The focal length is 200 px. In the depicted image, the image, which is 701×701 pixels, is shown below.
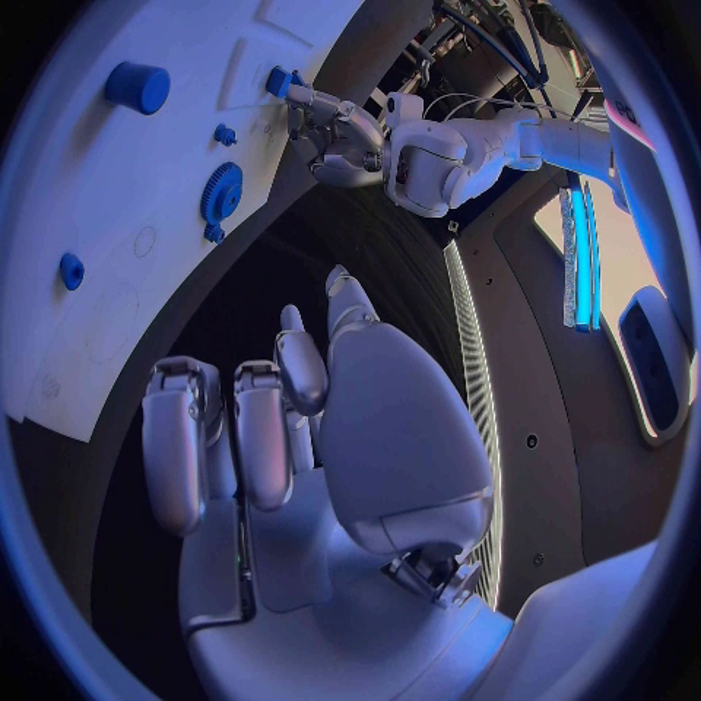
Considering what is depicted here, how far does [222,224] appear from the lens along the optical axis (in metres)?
0.22

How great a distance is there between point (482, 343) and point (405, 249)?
1019 mm

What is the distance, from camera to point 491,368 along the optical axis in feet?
4.53

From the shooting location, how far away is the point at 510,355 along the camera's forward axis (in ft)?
4.20

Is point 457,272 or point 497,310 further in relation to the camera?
point 457,272

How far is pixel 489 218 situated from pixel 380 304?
2540mm

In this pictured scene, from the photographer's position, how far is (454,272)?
7.528ft

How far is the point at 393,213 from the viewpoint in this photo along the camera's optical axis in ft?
6.50

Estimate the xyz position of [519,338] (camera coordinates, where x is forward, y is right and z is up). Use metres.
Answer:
(1.267, 1.462, 0.081)

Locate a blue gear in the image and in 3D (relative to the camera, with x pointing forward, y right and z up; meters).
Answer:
(221,190), at (0.155, -0.129, 0.133)

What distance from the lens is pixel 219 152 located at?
0.13 metres

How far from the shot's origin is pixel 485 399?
1.31 meters

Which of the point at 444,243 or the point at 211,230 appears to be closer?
the point at 211,230

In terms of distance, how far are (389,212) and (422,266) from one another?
59.8 cm

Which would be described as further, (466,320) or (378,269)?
(466,320)

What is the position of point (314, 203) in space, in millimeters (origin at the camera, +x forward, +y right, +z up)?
(1007, -174, 676)

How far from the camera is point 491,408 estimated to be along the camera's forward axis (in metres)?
1.23

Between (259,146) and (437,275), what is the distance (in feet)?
7.55
